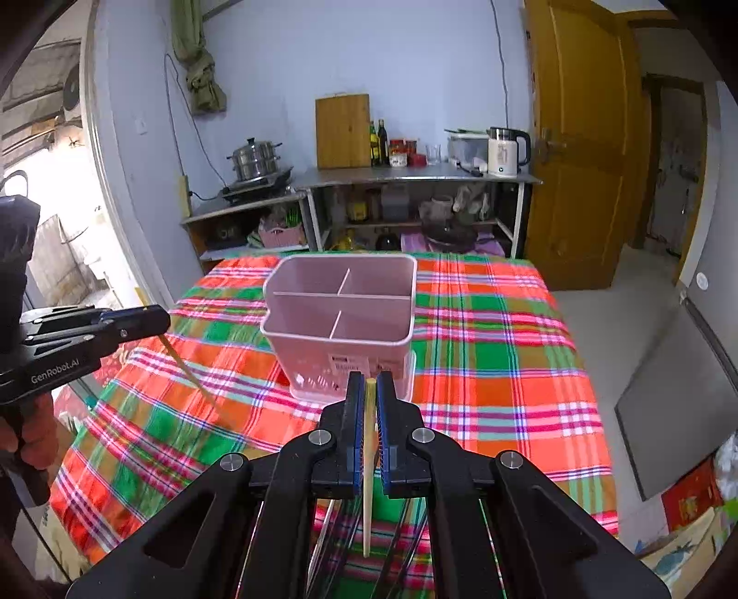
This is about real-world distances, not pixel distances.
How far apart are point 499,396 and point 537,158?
1.34 m

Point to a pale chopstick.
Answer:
(368, 484)

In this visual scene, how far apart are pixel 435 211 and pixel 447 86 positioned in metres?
0.77

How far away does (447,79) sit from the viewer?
3.745 feet

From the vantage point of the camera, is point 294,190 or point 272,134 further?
point 272,134

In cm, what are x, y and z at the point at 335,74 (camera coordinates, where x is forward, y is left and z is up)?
(117.6, 17.4, 131.5)

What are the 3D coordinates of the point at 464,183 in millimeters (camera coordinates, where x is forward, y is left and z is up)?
(1342, -518, 668)

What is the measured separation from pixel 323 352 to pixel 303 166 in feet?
5.25

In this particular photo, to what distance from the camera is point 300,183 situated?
1.24m

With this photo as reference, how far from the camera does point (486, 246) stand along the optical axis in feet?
4.39

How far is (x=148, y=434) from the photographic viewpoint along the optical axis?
276 millimetres

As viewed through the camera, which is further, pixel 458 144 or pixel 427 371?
pixel 458 144

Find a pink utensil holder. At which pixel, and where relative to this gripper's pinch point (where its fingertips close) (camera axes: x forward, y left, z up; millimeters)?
(342, 314), offset (152, 26, 32)

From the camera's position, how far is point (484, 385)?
0.30 m

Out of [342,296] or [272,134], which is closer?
[342,296]

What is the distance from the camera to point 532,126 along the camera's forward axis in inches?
48.09

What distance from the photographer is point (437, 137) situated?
4.481 feet

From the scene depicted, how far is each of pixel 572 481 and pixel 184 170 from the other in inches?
71.32

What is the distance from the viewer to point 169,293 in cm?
122.0
